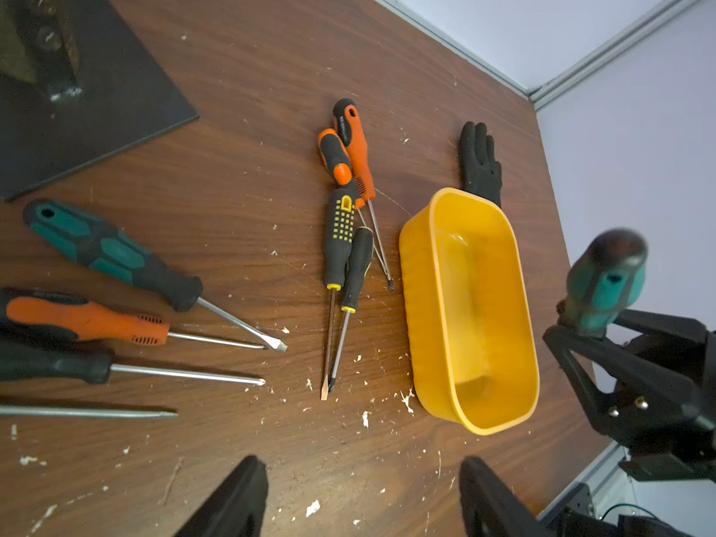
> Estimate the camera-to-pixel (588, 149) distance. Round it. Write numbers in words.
Twenty-six inches
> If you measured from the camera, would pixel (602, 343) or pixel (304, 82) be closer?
Pixel (602, 343)
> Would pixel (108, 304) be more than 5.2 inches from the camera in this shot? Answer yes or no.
Yes
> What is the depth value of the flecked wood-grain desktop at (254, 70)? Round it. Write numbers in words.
Twelve inches
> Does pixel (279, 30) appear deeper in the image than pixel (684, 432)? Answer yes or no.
Yes
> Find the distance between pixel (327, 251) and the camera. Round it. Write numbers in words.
Twelve inches
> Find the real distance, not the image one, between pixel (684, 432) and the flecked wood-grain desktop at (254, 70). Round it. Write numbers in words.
Seventeen inches
